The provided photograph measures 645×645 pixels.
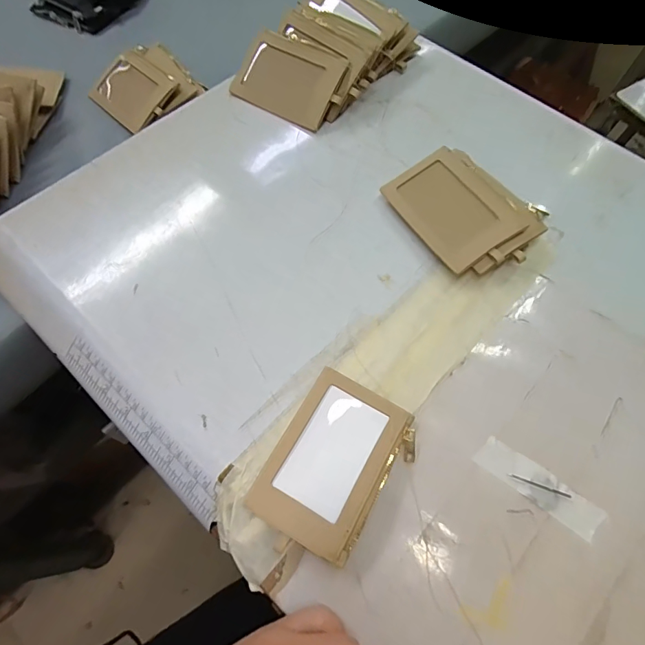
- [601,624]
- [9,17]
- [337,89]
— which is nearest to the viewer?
[601,624]

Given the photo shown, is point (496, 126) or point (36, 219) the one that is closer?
point (36, 219)

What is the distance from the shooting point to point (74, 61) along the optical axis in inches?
21.38

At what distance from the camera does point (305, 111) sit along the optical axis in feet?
1.381

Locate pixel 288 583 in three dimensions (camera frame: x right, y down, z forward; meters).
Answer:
(-0.021, 0.164, 0.261)

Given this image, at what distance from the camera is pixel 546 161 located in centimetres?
41.7

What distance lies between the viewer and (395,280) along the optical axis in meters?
0.352

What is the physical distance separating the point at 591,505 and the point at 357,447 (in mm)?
161

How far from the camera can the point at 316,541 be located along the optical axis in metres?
0.259

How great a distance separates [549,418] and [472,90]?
0.350 meters

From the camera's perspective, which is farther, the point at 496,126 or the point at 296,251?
the point at 496,126

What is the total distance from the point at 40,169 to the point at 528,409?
531 mm

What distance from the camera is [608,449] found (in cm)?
29.4

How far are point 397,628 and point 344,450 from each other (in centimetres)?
10.8

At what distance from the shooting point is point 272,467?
0.924ft

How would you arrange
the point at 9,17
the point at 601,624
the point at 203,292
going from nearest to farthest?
1. the point at 601,624
2. the point at 203,292
3. the point at 9,17

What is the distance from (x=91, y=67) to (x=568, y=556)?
2.385 feet

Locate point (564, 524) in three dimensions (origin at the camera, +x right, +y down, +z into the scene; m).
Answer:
(0.159, 0.133, 0.275)

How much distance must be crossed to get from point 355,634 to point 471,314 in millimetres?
235

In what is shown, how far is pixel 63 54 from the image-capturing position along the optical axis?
0.545 metres

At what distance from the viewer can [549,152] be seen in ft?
1.378

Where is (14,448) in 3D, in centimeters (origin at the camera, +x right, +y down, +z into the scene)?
(-41.3, 16.9, 55.8)

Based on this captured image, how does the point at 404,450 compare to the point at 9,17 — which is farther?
the point at 9,17
